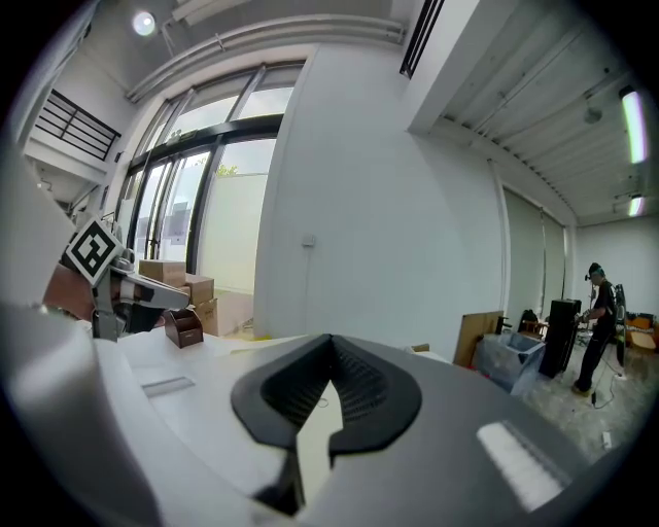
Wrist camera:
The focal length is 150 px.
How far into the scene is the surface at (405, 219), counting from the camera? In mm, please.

Approx. 1087 millimeters

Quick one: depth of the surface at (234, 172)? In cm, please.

Approx. 144.9 centimeters

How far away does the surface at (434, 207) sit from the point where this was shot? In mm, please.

Approx. 1095 millimeters

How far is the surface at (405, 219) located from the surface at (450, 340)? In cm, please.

Approx. 109.8 centimeters

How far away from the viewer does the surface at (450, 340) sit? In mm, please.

Approx. 1060 millimeters

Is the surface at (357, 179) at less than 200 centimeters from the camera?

Yes

